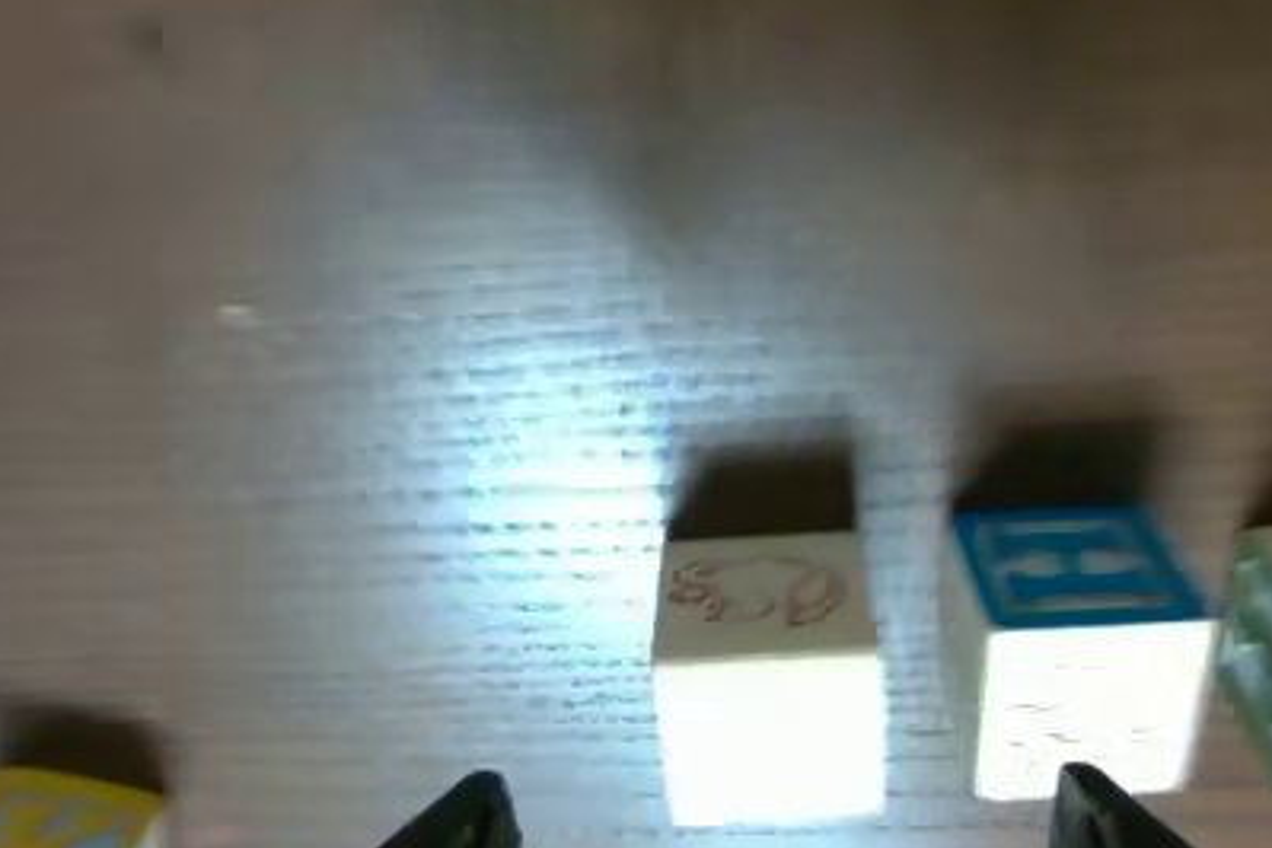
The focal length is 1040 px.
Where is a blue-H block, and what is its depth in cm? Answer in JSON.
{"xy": [1075, 565], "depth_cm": 14.9}
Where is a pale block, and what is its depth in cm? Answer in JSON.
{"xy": [769, 699], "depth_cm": 14.0}
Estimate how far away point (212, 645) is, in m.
0.169
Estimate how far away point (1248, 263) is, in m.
0.143
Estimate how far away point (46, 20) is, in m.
0.125
